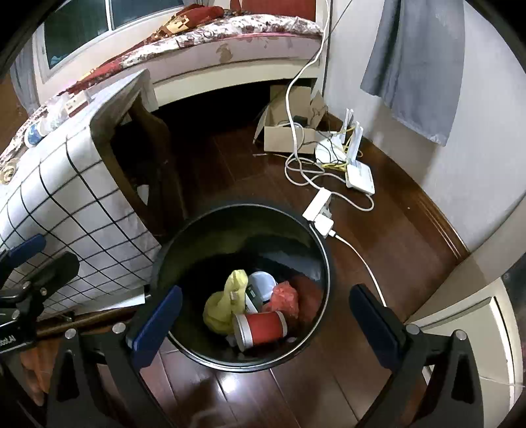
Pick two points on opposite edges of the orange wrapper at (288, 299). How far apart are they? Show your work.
Real span: about 5.8 cm
Endpoints: (270, 294), (298, 302)
Apparent span = sqrt((298 - 270)^2 + (302 - 294)^2) = 29 px
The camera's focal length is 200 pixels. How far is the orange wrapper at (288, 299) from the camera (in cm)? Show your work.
Distance = focal length * real span / apparent span = 200 * 5.8 / 29 = 40.0 cm
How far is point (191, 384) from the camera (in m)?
0.33
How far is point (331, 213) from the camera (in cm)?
58.9
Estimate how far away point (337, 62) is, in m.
0.62
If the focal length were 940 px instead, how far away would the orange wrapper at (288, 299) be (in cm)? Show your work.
Distance = focal length * real span / apparent span = 940 * 5.8 / 29 = 188.0 cm
